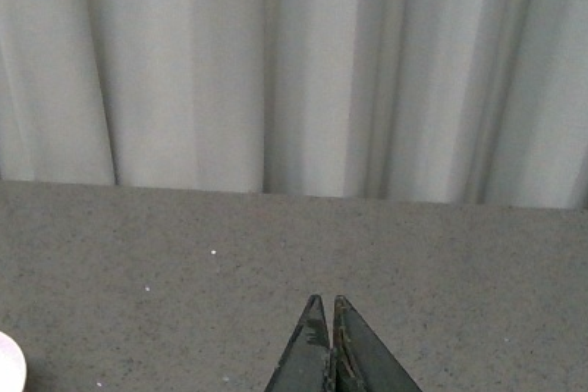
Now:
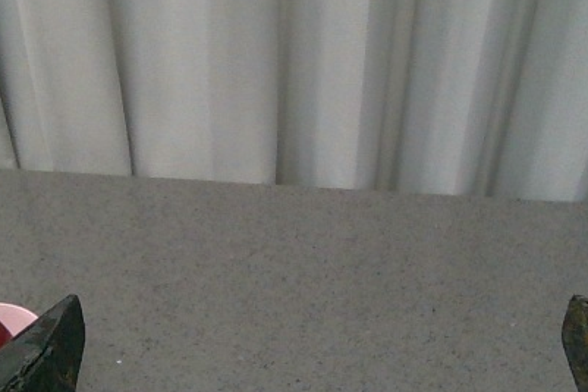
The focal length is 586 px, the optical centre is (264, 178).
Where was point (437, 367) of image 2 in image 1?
[429, 386]
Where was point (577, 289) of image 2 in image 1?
[571, 301]
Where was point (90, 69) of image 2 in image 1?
[70, 77]
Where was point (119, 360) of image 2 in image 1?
[100, 382]
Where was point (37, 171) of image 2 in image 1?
[17, 181]
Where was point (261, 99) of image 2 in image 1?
[247, 105]
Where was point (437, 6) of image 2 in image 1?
[427, 10]
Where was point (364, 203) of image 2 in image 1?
[353, 212]
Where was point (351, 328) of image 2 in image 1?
hidden
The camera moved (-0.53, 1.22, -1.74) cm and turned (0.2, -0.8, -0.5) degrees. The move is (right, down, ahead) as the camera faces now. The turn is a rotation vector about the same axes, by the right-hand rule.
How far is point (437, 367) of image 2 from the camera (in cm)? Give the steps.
Same point in image 1: (429, 386)
Lens distortion: small
Without the rotation = (429, 386) rotated by (-0.2, 0.8, 0.5) degrees = (436, 391)
Parallax in y = 391 - 367 = 24 px
Pixels from centre = 391 - 178 = 213 px
Depth = (focal length · move down - pixels from centre · move ahead) / parallax = (586 · 1.22 - 213 · (-1.74)) / 24 = (714.92 - (-370.62)) / 24 = 1085.54 / 24 = 45.2 cm
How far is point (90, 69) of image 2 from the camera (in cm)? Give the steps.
Same point in image 1: (70, 77)
Lens distortion: small
Without the rotation = (70, 77) rotated by (-0.2, 0.8, 0.5) degrees = (80, 78)
Parallax in x = 80 - 90 = -10 px
Pixels from centre = 80 - 264 = -184 px
Depth = (focal length · move right - pixels from centre · move ahead) / parallax = (586 · (-0.53) - (-184) · (-1.74)) / (-10) = (-310.58 - 320.16) / (-10) = -630.74 / (-10) = 63.1 cm
